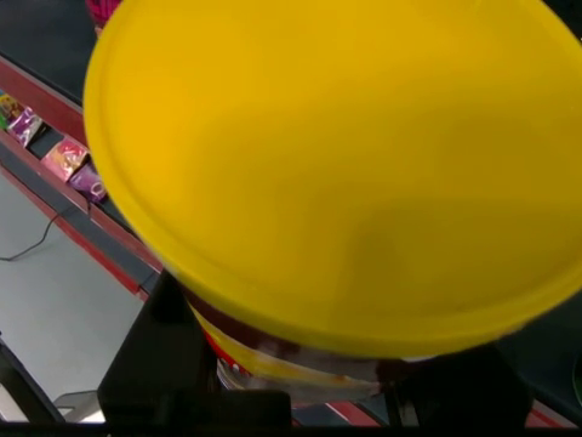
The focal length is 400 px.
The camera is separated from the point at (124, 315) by 119.0 centimeters.
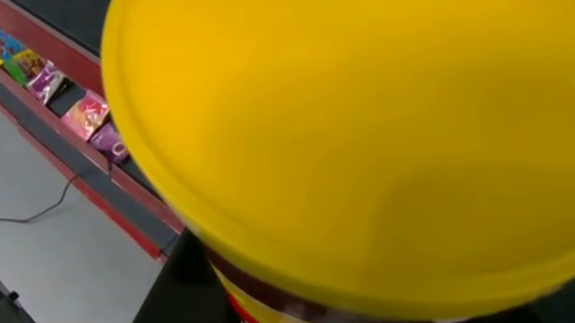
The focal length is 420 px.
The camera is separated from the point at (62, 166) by 139.5 centimeters.
